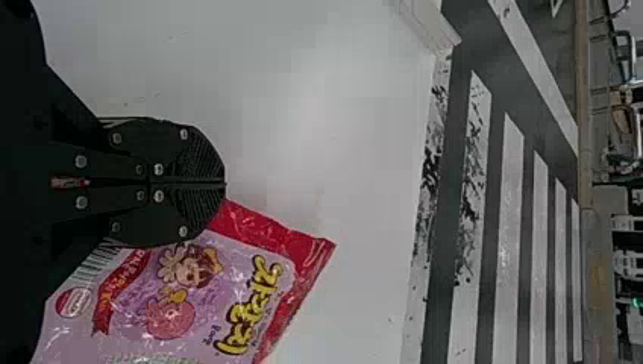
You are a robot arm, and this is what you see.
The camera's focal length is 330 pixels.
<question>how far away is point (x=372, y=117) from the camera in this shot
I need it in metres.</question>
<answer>0.43m.</answer>
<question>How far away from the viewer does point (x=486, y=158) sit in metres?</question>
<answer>2.60m.</answer>
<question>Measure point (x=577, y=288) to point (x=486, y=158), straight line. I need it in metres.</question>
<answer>3.41m.</answer>
